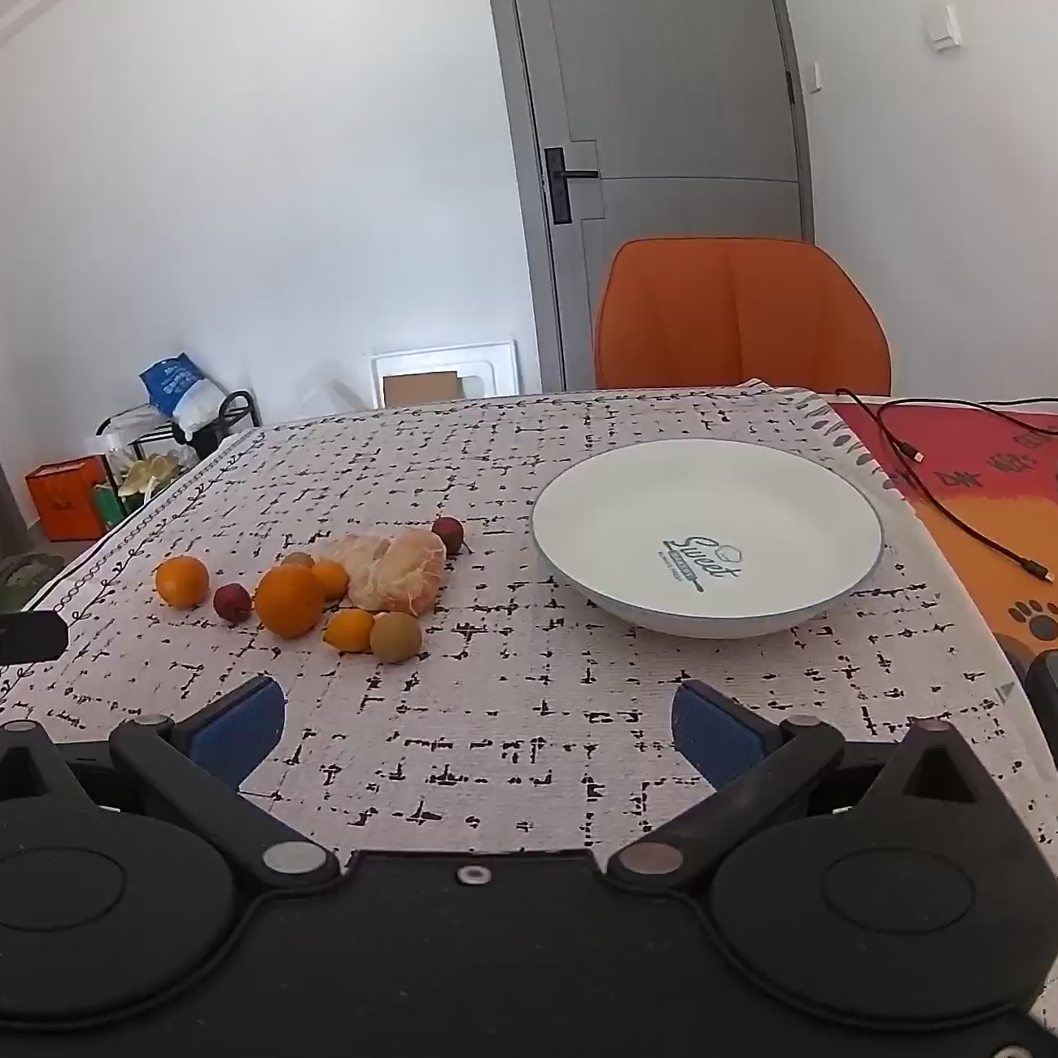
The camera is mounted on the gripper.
(1) Which one is closer to the lens, the patterned cloth at (527, 729) or the white bowl at (685, 538), in this image? Reply in plain English.
Solution: The patterned cloth sits closer.
(2) 7.9 cm wide hole, the bigger orange at (287, 596) pass or not
(Y/N)
Solution: Y
(3) How far into the scene is the bigger orange at (287, 596), counting from the camera? Reply in plain English.
Solution: Its depth is about 32.9 cm.
